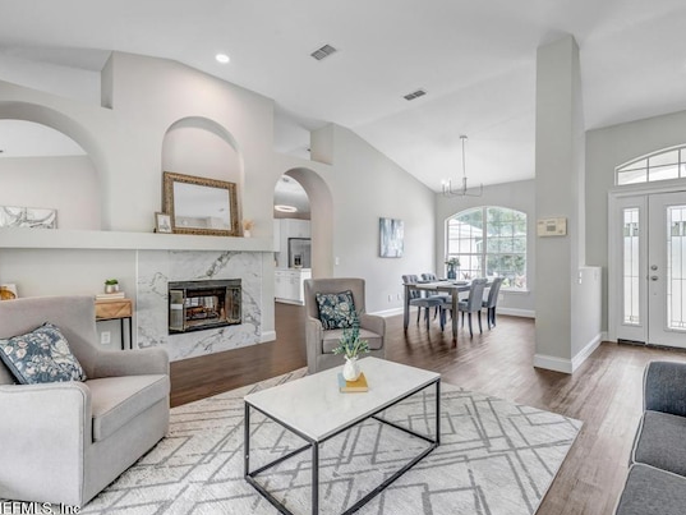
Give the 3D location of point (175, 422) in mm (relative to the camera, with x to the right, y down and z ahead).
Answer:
(-1206, 1189, 2606)

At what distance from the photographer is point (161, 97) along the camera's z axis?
4.15 m

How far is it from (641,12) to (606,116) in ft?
6.47

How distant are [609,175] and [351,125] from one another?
155 inches

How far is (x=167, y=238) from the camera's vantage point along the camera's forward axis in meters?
4.08

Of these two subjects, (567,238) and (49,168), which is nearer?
(567,238)

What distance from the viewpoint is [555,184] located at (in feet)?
12.4

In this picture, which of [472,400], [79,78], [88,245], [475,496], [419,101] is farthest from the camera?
[419,101]

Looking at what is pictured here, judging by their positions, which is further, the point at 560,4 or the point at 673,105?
the point at 673,105

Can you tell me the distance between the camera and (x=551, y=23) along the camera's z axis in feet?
11.4

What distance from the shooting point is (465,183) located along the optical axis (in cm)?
708

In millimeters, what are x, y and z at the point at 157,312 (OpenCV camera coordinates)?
(-2103, 624, 4120)

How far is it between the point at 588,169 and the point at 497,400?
418 centimetres

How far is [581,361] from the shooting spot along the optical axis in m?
4.05

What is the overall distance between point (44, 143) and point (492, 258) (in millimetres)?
7989

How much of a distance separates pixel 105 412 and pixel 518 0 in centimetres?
431

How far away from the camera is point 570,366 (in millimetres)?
3689

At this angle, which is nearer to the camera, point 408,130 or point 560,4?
point 560,4

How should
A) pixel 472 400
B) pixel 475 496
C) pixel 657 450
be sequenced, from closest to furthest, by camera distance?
pixel 657 450 < pixel 475 496 < pixel 472 400

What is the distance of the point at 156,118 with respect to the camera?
412 centimetres

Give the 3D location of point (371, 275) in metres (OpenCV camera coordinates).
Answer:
(0.53, 0.34, 6.80)

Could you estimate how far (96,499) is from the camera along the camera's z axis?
1783mm

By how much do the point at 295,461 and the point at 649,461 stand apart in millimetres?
1688
